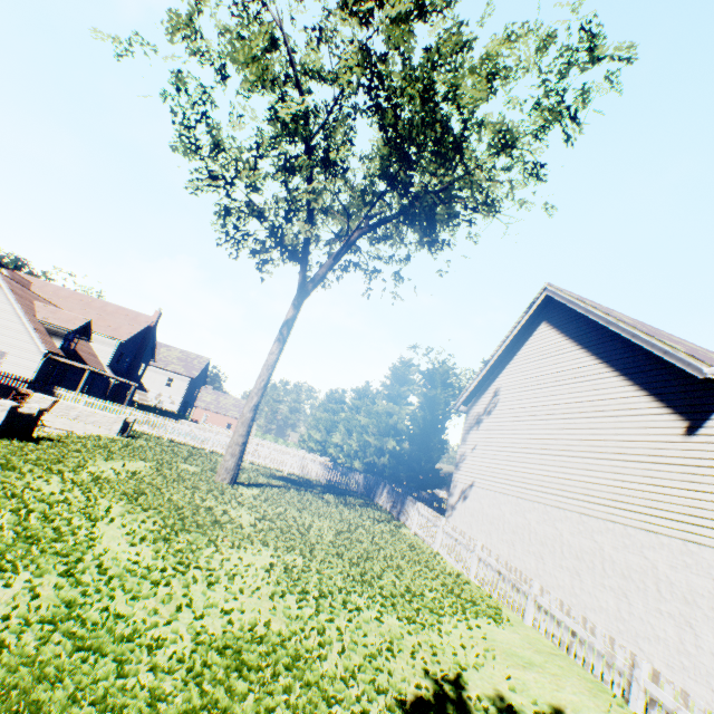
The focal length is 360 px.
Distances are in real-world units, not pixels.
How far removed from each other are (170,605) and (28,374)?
3006 centimetres

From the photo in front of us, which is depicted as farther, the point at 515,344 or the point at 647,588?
the point at 515,344

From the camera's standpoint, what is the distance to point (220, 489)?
1227cm

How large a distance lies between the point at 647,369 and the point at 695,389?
1.29m

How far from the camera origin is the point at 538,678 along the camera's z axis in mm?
5578

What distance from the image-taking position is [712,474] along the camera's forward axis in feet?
23.5

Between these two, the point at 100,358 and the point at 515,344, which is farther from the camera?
the point at 100,358

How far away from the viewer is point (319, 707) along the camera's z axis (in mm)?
3766

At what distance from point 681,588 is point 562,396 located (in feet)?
18.5

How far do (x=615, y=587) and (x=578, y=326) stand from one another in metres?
7.53

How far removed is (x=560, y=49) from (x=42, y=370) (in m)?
35.3

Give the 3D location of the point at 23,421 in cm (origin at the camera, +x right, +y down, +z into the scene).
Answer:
(-1035, 199, 1109)

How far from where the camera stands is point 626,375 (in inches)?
382

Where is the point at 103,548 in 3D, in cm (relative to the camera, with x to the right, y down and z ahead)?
(-408, 308, 574)

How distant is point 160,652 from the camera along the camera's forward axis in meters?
3.96

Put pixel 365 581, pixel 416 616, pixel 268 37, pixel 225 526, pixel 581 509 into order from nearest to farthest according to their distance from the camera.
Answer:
pixel 416 616
pixel 365 581
pixel 225 526
pixel 581 509
pixel 268 37

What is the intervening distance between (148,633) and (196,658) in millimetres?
744

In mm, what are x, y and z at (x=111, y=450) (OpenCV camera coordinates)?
(-9345, 3539, 13562)

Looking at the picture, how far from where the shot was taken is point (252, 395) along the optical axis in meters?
14.7

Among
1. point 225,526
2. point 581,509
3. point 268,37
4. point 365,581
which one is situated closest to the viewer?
point 365,581

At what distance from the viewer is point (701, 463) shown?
7.40 meters

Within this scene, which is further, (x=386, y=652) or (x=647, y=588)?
(x=647, y=588)

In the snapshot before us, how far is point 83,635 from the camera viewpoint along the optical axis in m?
3.77
